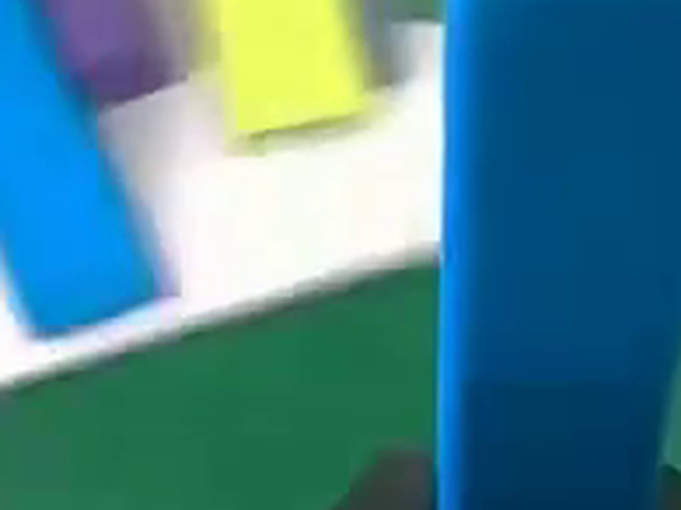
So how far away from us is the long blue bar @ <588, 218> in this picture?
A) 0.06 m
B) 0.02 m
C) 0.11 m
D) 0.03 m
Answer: A) 0.06 m
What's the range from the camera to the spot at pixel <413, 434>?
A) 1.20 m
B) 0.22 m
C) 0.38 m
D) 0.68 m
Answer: B) 0.22 m
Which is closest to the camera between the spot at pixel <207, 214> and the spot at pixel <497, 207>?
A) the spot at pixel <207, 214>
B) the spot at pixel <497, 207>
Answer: B) the spot at pixel <497, 207>
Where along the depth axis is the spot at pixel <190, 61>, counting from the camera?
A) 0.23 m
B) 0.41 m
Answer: A) 0.23 m
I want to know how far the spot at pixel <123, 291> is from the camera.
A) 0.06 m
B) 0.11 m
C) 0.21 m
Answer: C) 0.21 m
